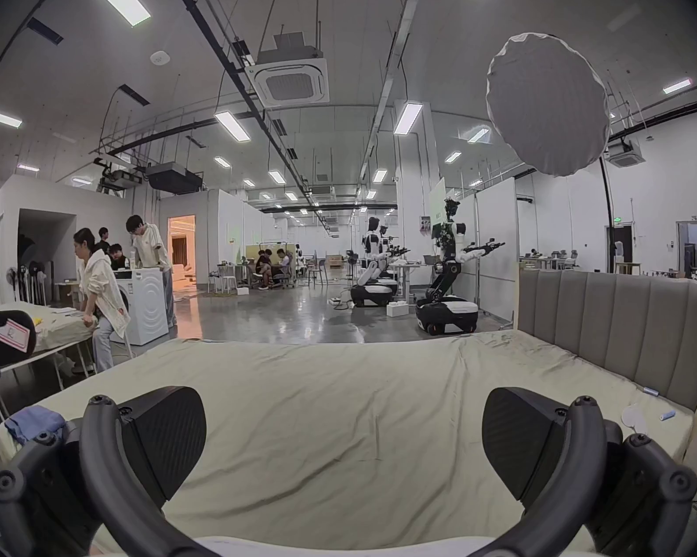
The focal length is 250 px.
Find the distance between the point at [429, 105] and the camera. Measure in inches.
230.1
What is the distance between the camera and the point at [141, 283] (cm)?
211.9
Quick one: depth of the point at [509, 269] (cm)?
264.6
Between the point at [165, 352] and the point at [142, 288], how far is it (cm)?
182.6
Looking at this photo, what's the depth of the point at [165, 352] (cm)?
96.8
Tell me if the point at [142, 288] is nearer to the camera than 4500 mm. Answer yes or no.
yes
